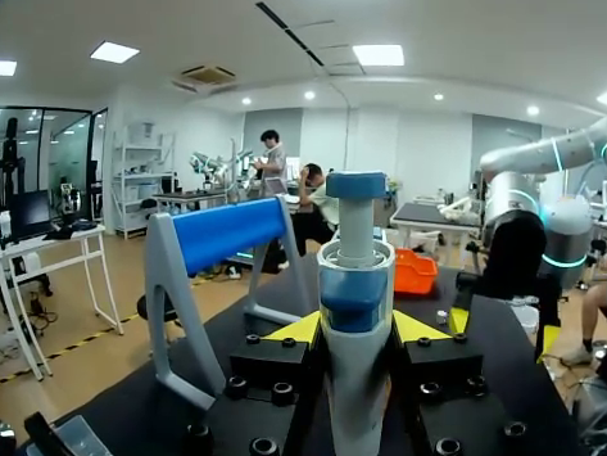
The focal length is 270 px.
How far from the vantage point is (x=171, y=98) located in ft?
14.605

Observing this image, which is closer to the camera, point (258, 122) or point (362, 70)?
point (362, 70)

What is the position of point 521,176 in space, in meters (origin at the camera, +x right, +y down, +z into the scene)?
(0.400, -0.093, 0.379)

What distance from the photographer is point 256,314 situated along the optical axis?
1.940 ft

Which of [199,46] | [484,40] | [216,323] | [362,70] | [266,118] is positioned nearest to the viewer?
[216,323]

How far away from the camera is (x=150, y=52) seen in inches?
101.08

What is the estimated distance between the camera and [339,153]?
18.098ft

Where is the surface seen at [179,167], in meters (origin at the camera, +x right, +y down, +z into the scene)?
(-2.561, -1.154, 5.019)

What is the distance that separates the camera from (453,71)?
285.6 centimetres

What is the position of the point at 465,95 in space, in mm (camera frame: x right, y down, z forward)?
(2591, -2202, 3525)

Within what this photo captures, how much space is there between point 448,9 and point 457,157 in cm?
367.6

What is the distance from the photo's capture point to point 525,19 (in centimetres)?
121.3

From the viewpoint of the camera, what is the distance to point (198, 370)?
0.395 metres

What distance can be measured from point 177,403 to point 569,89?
185.58 inches

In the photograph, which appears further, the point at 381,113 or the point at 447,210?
the point at 381,113

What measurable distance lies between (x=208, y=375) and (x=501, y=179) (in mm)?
558

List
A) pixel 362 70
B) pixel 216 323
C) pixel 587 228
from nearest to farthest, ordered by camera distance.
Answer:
1. pixel 587 228
2. pixel 216 323
3. pixel 362 70

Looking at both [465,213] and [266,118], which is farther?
[266,118]

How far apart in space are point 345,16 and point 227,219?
8.596ft

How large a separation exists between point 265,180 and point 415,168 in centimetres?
339.0

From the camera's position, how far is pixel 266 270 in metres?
2.912

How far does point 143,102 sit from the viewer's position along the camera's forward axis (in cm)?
388.8

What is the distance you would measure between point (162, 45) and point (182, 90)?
2.082 m
